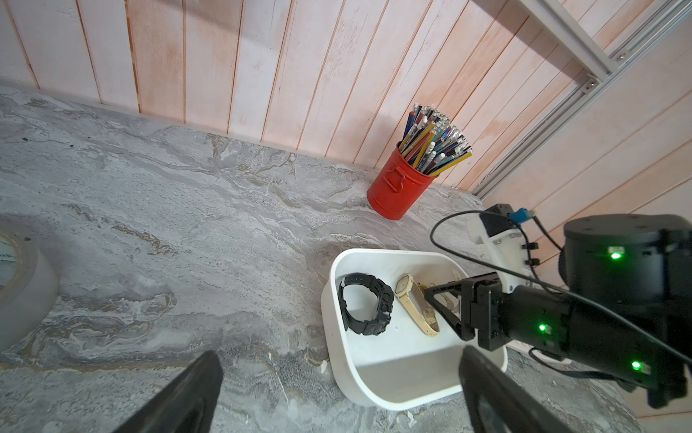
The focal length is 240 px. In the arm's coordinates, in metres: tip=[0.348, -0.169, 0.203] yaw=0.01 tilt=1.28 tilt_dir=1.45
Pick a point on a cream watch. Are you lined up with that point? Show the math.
Cream watch: pixel (424, 318)
Spot straight below the gripper: (255, 428)
Error right in the image: about 0.215 m
Error up in the image: about 0.130 m
Image right, in the arm's axes = (cos(yaw), sin(yaw)) = (cos(0.01), sin(0.01)) = (1.000, 0.010)
Image up, in the arm's axes = (-sin(yaw), cos(yaw)) = (-0.010, 1.000)
Move = error right * image right + error up * image up = 0.215 * (1.000, 0.010) + 0.130 * (-0.010, 1.000) = (0.214, 0.132) m
Target = tip + move = (0.348, -0.169) + (0.214, 0.132) = (0.562, -0.037) m
Length of the move = sqrt(0.214^2 + 0.132^2) = 0.251 m
Lined up (within 0.02 m)? 0.251 >= 0.02, so no
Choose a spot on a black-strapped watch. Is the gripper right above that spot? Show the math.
Black-strapped watch: pixel (373, 327)
Spot straight below the gripper: (255, 428)
Error right in the image: about 0.111 m
Error up in the image: about 0.090 m
Image right, in the arm's axes = (cos(yaw), sin(yaw)) = (cos(0.01), sin(0.01)) = (1.000, 0.010)
Image up, in the arm's axes = (-sin(yaw), cos(yaw)) = (-0.010, 1.000)
Move = error right * image right + error up * image up = 0.111 * (1.000, 0.010) + 0.090 * (-0.010, 1.000) = (0.110, 0.091) m
Target = tip + move = (0.348, -0.169) + (0.110, 0.091) = (0.458, -0.078) m
Length of the move = sqrt(0.110^2 + 0.091^2) = 0.143 m
Lined up (within 0.02 m)? 0.143 >= 0.02, so no
